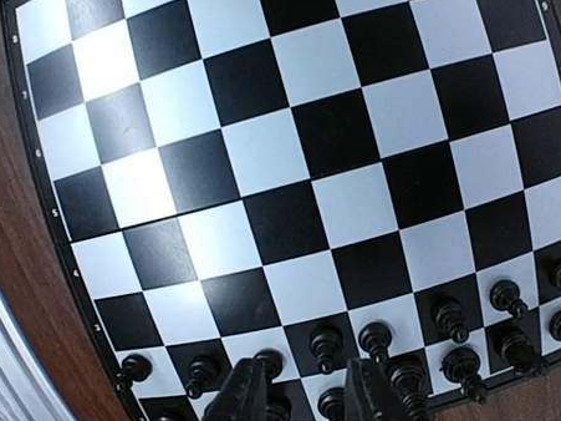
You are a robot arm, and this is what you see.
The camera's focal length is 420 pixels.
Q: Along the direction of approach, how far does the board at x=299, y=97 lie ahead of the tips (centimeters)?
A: around 11.0cm
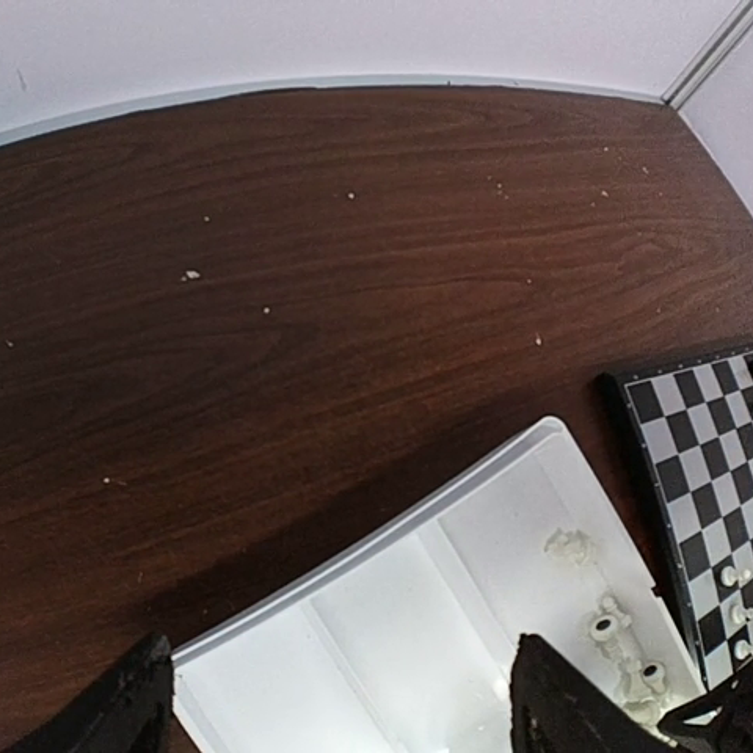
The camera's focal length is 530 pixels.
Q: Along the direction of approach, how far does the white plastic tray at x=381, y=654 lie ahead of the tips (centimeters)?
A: around 12.3cm
